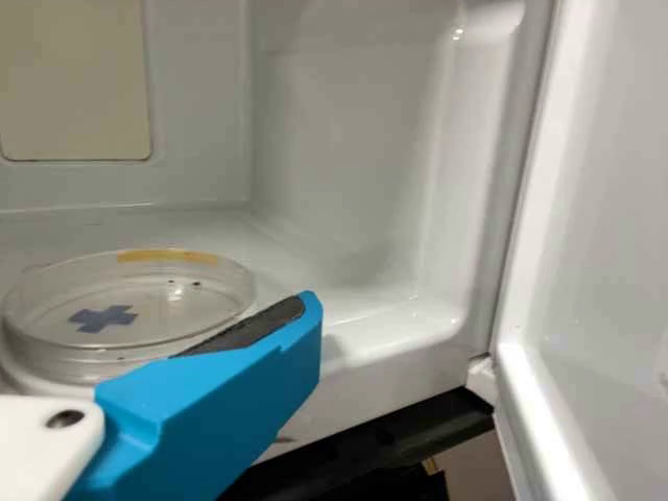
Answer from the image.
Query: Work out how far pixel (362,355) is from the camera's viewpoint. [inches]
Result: 7.8 in
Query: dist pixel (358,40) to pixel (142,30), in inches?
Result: 6.8 in
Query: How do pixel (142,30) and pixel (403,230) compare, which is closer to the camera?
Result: pixel (403,230)
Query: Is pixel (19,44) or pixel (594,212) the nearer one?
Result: pixel (594,212)
